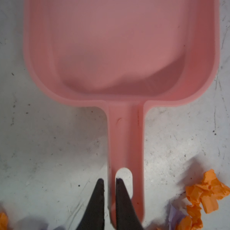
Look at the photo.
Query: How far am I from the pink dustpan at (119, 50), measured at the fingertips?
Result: It's 10.8 centimetres.
